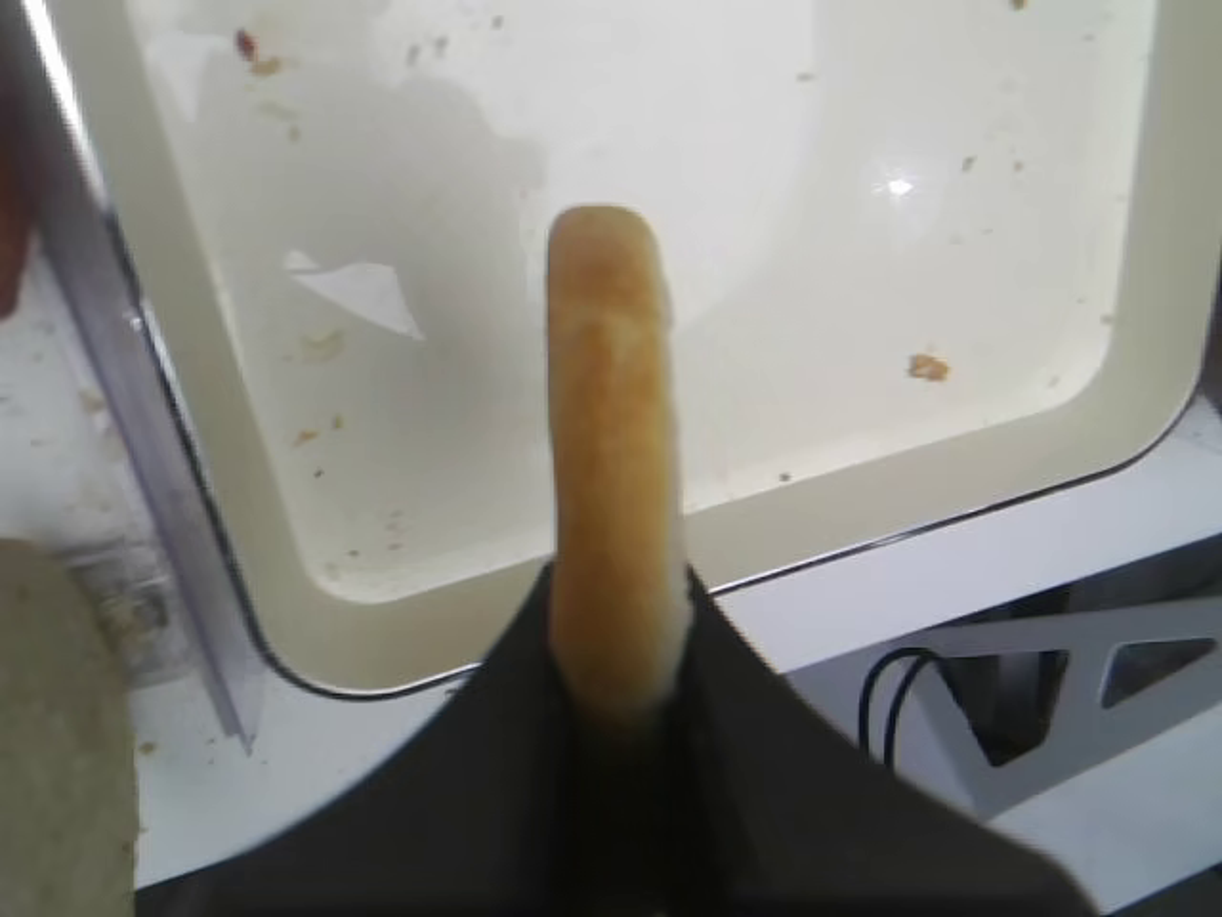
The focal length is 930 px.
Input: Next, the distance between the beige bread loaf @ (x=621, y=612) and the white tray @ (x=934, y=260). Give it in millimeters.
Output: 189mm
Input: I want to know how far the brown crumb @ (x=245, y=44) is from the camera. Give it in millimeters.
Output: 182mm
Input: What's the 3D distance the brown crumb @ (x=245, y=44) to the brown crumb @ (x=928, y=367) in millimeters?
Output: 187mm
